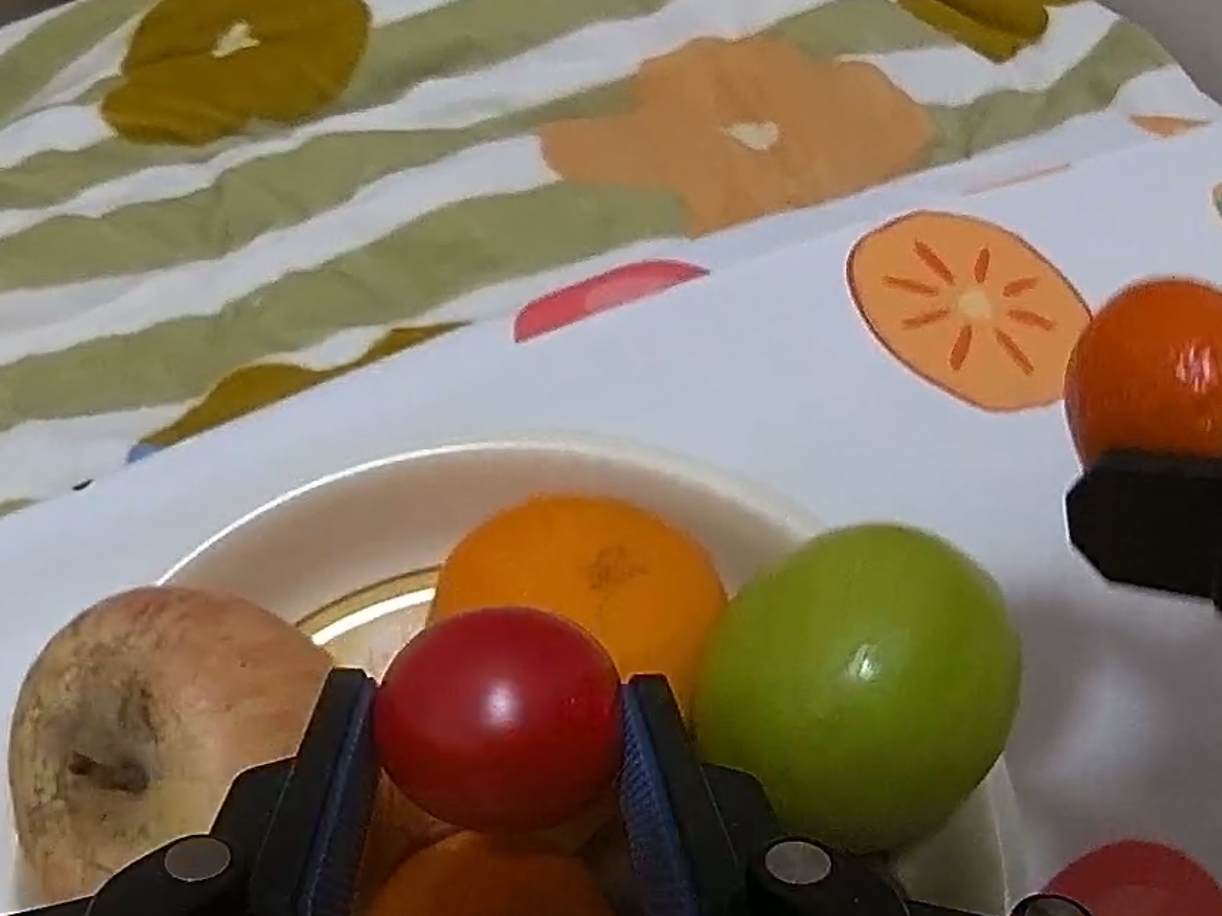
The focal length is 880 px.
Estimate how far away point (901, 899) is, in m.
0.068
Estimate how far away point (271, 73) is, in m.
0.674
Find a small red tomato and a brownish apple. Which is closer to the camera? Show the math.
Small red tomato: at (495, 716), depth ≈ 10.4 cm
Brownish apple: at (155, 727), depth ≈ 12.6 cm
Compare the depths: 10.4 < 12.6
Closer to the camera: small red tomato
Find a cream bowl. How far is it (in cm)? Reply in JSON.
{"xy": [279, 528], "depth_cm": 19.1}
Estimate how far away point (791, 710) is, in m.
0.115
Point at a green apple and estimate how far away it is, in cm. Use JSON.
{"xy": [859, 686], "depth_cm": 11.3}
